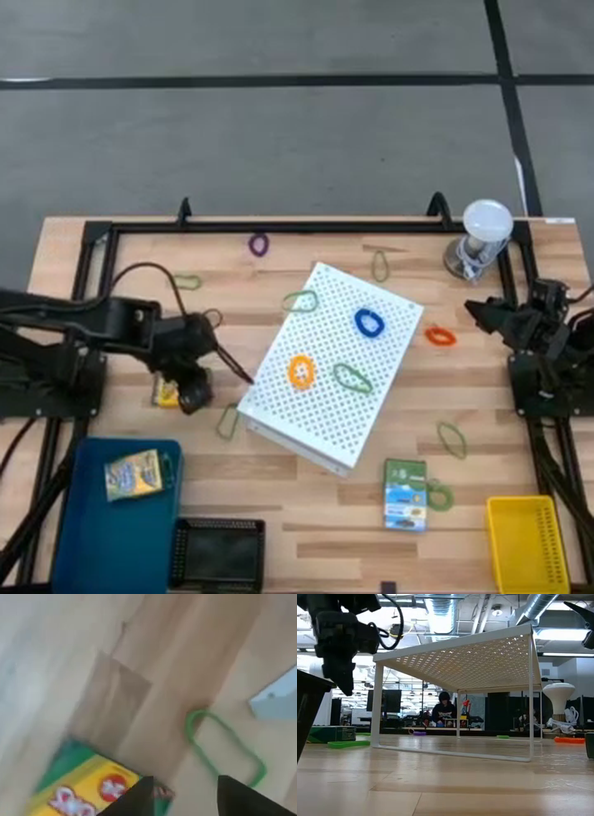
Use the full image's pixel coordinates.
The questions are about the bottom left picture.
Is the crayon box at pixel (x=75, y=810) located at the right of the gripper, in this picture? Answer yes or no. no
Along the direction of approach, how far does the crayon box at pixel (x=75, y=810) lie ahead of the tips? Tell me briefly. It's 52 millimetres.
Where does the crayon box at pixel (x=75, y=810) lie vertically with respect to the gripper's line of approach, according to the wrist camera? Tell me briefly. You need 46 millimetres down.
